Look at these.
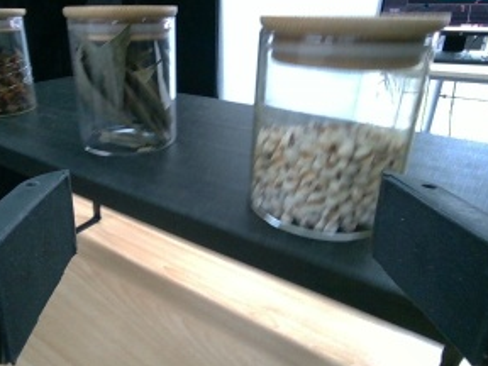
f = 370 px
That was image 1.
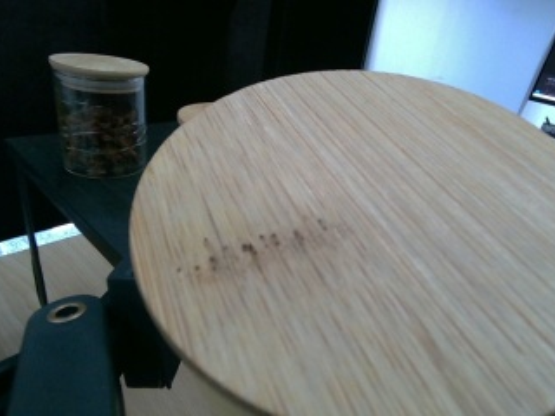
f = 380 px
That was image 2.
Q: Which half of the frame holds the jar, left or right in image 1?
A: right
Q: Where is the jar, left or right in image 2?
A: left
